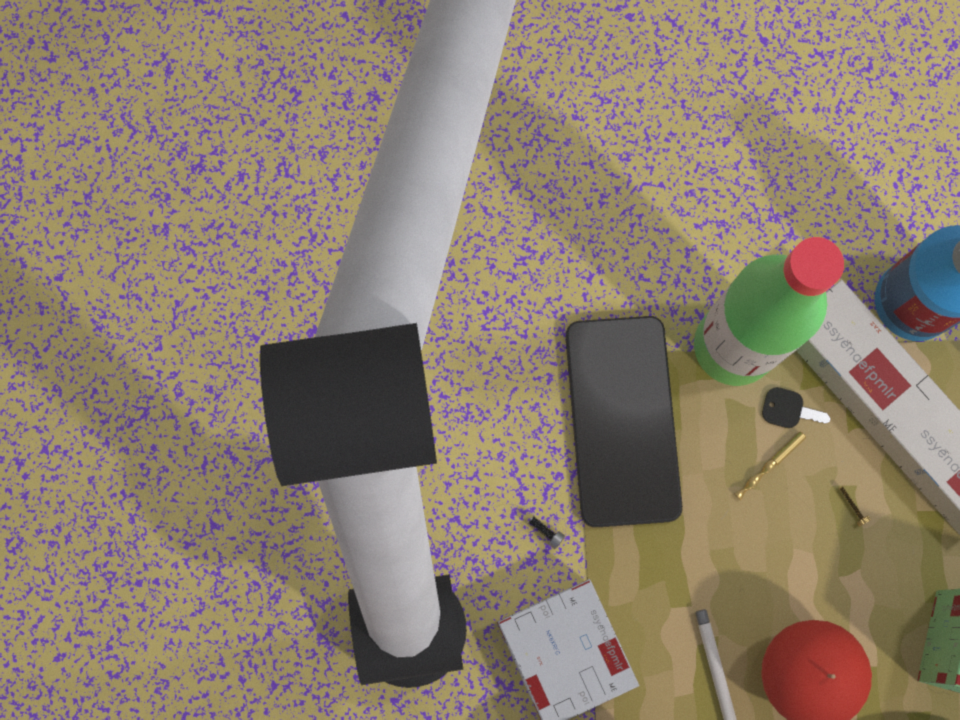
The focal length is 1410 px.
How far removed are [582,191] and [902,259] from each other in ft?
0.758

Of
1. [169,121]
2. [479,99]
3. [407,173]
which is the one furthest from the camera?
[169,121]

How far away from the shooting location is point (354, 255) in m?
0.601

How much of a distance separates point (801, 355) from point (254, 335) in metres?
0.392

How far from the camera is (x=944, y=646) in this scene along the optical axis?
937mm

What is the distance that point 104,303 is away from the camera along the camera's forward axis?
3.319ft

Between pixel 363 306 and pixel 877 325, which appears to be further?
pixel 877 325

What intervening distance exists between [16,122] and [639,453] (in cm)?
51.3

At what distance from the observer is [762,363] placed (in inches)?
36.33

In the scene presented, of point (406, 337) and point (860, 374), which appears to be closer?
point (406, 337)

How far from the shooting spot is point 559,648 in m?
0.944

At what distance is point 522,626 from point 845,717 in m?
0.217

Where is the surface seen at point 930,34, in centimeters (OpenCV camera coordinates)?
(33.9, -24.5, 106.3)

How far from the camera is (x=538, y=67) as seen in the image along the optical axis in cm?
105.2

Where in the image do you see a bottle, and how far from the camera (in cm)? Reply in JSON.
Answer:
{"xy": [768, 312], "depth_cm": 84.7}

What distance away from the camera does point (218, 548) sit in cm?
98.1

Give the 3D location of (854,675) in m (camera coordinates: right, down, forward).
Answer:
(0.241, 0.203, 0.910)

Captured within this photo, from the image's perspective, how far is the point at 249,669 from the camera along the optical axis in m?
0.966
